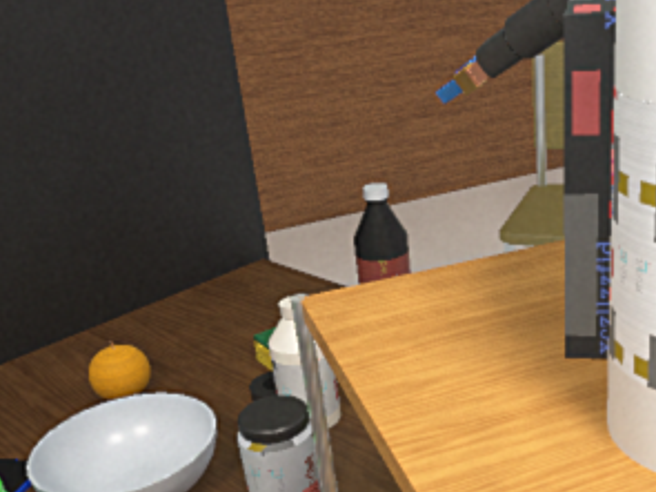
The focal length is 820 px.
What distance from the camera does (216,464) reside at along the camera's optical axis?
88.2 centimetres

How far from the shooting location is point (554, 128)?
2.233 meters

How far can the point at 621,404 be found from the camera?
0.338 m

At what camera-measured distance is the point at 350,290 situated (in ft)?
1.793

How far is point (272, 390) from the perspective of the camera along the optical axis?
0.974 metres

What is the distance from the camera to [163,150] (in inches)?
50.33

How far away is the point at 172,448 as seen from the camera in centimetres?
90.0

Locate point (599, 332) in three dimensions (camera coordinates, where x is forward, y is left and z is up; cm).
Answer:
(41.4, -14.1, -4.5)

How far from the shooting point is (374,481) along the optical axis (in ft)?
2.666

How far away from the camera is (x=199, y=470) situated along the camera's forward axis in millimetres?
803

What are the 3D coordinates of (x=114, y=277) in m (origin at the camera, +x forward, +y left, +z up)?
(1.264, 0.313, -0.049)
